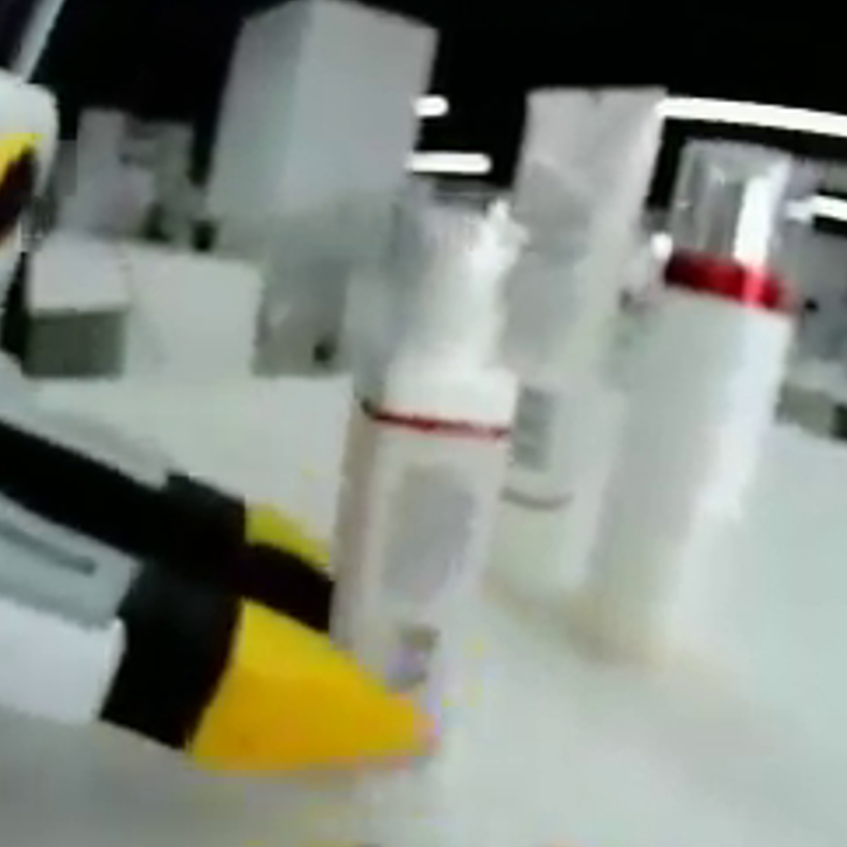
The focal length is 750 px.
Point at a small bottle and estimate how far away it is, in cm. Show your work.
Pixel: (425, 453)
Edge pixels: (352, 440), (507, 469)
Apparent size = √((507 − 352)² + (469 − 440)²) = 158 px
Physical size ≈ 3.1 cm
Distance from the camera = focal length × physical size / apparent size = 750 × 3.1 / 158 = 14.7 cm
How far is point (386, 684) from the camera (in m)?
0.16
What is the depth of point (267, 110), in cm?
349.6
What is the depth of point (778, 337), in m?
0.21
